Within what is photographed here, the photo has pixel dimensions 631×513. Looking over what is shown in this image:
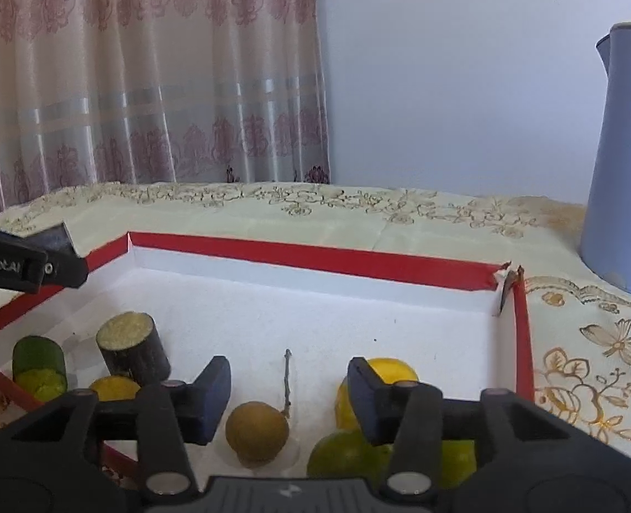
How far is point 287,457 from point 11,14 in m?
1.067

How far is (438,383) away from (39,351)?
0.220 metres

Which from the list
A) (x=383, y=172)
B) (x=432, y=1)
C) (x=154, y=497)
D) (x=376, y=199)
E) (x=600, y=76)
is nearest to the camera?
(x=154, y=497)

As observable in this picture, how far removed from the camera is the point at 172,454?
6.2cm

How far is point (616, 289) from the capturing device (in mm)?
283

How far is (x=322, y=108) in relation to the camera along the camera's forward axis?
50.70 inches

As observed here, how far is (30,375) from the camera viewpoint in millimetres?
175

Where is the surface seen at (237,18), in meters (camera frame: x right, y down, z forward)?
(-0.216, -0.697, 1.046)

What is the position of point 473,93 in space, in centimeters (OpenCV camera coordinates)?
(41.1, -42.0, 95.1)

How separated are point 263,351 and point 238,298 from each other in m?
0.068

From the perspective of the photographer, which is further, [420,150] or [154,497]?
[420,150]

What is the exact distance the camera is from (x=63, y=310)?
0.278 meters

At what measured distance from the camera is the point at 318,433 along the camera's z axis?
0.592 ft

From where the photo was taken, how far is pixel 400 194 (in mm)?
536

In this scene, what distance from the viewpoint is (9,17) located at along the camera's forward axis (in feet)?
2.080

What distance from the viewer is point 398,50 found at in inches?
41.00

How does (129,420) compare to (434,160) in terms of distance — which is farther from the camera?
(434,160)

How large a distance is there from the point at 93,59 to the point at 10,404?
0.897 metres

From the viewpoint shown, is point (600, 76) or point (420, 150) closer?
point (600, 76)

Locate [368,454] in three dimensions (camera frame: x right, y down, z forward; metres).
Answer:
(0.020, 0.069, 0.132)

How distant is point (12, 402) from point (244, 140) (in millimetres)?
1082

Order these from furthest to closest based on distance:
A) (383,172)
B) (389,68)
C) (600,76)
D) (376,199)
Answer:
(383,172) > (389,68) > (600,76) > (376,199)

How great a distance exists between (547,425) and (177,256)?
31.3cm
